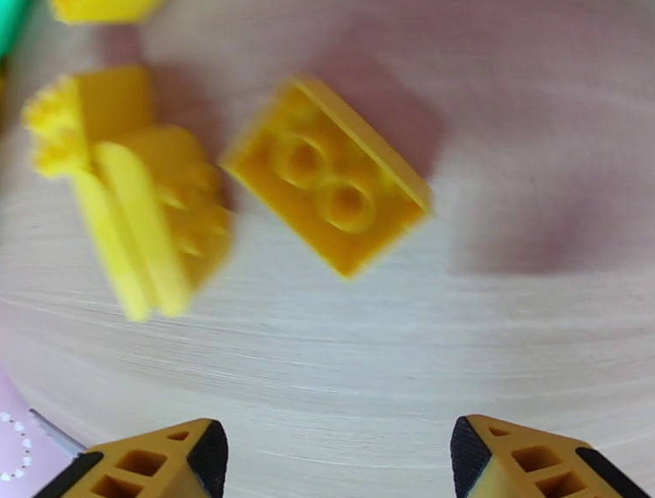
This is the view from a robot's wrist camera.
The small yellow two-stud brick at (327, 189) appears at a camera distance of 91 mm.
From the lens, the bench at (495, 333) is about 119 mm away.
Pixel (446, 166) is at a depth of 101 mm.
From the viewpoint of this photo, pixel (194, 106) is 114 mm away.
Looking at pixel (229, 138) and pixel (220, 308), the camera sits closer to pixel (229, 138).
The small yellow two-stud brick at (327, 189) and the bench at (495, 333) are 81 mm apart.
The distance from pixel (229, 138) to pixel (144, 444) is 97 mm.
